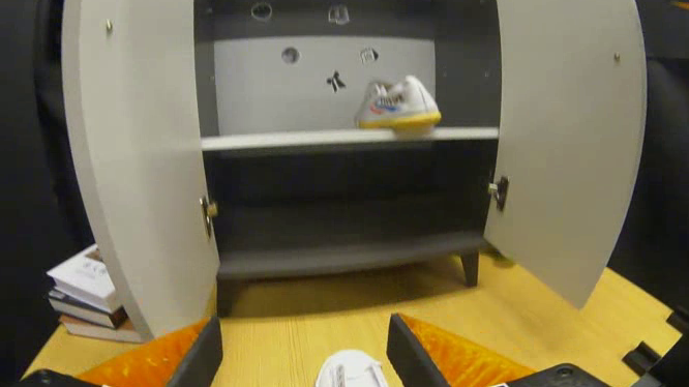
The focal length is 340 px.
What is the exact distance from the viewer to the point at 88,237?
774 millimetres

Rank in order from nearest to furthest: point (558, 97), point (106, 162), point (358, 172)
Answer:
point (106, 162), point (558, 97), point (358, 172)

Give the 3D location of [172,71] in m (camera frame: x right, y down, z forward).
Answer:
(-0.184, -0.149, 0.299)

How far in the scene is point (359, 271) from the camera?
2.046 ft

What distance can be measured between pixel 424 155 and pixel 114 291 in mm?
684

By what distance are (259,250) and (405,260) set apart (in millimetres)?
217

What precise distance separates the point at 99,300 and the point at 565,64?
29.59 inches

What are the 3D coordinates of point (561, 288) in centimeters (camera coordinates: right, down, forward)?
(28.3, 14.0, 34.4)

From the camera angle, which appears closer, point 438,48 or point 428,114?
point 428,114

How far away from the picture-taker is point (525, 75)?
386 millimetres

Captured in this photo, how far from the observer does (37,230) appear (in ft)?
1.891

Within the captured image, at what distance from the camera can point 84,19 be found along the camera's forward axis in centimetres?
12.3

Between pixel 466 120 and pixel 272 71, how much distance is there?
38.2cm

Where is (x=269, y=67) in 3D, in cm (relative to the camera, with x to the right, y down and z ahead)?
(-14.2, -27.7, 58.7)

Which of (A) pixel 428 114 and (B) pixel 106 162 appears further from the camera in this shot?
(A) pixel 428 114

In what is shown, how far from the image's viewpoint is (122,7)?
6.50 inches

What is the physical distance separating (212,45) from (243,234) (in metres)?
0.409

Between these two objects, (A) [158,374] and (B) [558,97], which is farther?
(B) [558,97]

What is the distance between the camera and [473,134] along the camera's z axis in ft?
1.487

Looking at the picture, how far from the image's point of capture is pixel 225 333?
1.461 feet

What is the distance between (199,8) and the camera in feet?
1.262

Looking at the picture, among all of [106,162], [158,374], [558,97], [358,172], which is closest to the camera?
[158,374]

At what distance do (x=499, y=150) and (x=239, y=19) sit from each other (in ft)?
1.782
